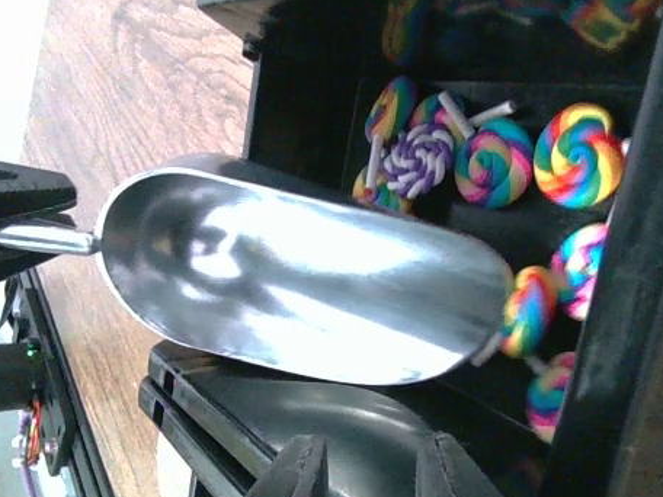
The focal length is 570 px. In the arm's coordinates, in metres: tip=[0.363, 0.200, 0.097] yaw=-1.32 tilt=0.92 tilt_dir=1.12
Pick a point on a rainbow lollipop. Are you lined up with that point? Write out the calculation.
Rainbow lollipop: at (576, 157)
Spot straight below the gripper: (590, 411)
Error right in the image ~ 0.006 m (measured in the arm's xy plane; from this camera angle, the point appears left of the landing spot)
Error up in the image ~ 0.067 m
Image right, in the arm's axes = (cos(yaw), sin(yaw)) = (cos(-1.32), sin(-1.32)) = (0.248, -0.969)
Image up, in the arm's axes = (-sin(yaw), cos(yaw)) = (0.969, 0.248)
Move = error right * image right + error up * image up = 0.006 * (0.248, -0.969) + 0.067 * (0.969, 0.248) = (0.066, 0.011) m
Target = tip + move = (0.363, 0.200) + (0.066, 0.011) = (0.429, 0.211) m
Distance to move = sqrt(0.066**2 + 0.011**2) = 0.067 m
Lined up (within 0.02 m)? 0.067 >= 0.02, so no
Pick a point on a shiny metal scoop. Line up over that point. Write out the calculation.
Shiny metal scoop: at (240, 259)
Spot straight below the gripper: (590, 411)
Error right in the image ~ -0.073 m
Error up in the image ~ 0.042 m
Image right, in the arm's axes = (cos(yaw), sin(yaw)) = (cos(-1.32), sin(-1.32)) = (0.248, -0.969)
Image up, in the arm's axes = (-sin(yaw), cos(yaw)) = (0.969, 0.248)
Move = error right * image right + error up * image up = -0.073 * (0.248, -0.969) + 0.042 * (0.969, 0.248) = (0.023, 0.081) m
Target = tip + move = (0.363, 0.200) + (0.023, 0.081) = (0.386, 0.281) m
Distance to move = sqrt(0.023**2 + 0.081**2) = 0.084 m
Lined up before moving (within 0.02 m)? 0.084 >= 0.02, so no
